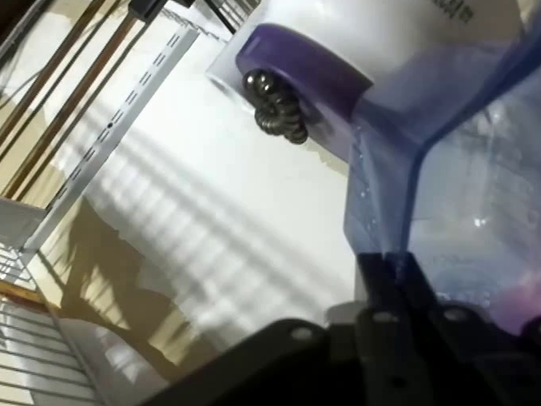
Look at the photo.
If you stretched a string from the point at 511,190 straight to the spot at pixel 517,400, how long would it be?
Around 85 mm, point to point.
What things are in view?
White container with a purple band, dark coil, translucent blue plastic item, wire racks, black gripper
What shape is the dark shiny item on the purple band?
It is a coiled, spiral shape, like a bunched-up spring.
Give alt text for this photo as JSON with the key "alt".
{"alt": "Tilted close view of a black gripper by a translucent blue plastic object, with a white and purple container and wire racks nearby"}
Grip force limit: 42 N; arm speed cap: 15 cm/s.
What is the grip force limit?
42 N
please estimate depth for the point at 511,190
It's 163 mm away.
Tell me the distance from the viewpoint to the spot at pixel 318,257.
Roughly 557 mm from the viewpoint.
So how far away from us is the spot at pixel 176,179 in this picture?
I'd say 716 mm.
